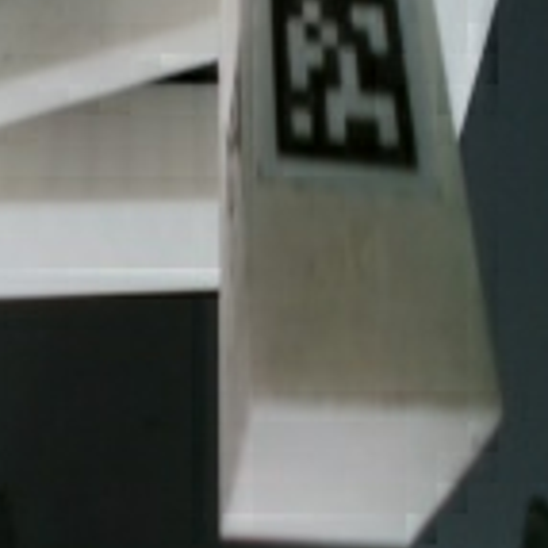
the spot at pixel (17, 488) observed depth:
0.249 m.
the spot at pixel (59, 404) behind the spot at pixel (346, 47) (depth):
0.141 m.
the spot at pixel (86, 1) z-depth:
0.146 m.
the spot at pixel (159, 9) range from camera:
0.141 m.
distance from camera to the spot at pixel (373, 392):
0.073 m.
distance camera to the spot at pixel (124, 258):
0.166 m.
